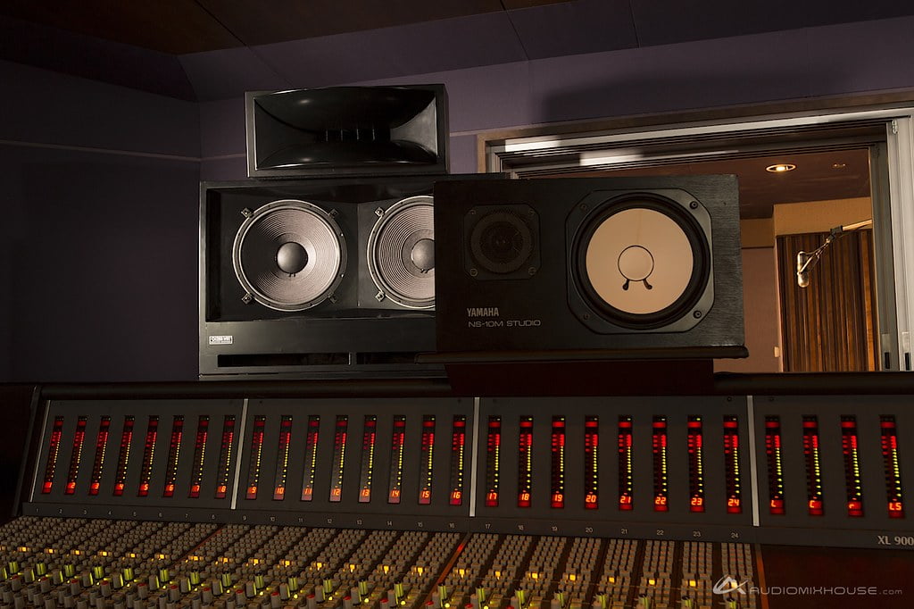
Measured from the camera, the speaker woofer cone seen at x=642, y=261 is 136.3 cm away.
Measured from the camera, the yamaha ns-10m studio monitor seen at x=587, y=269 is 137.2 cm away.
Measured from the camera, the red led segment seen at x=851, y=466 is 137.3 cm away.
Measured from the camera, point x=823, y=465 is 137.9 cm away.
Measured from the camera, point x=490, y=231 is 138.4 cm away.
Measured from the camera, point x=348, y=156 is 178.7 cm away.
